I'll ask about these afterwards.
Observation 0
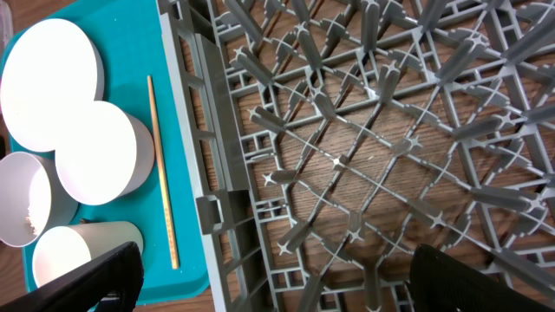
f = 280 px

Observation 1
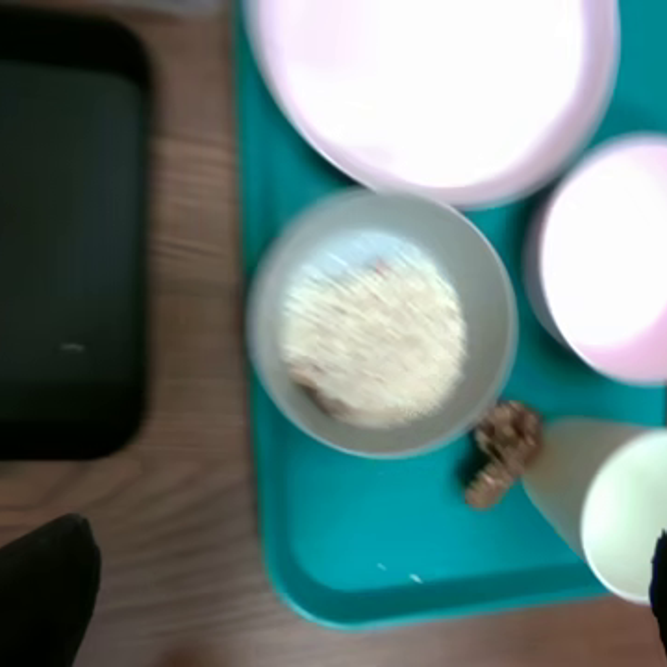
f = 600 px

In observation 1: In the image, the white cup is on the right.
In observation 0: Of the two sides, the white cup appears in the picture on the left.
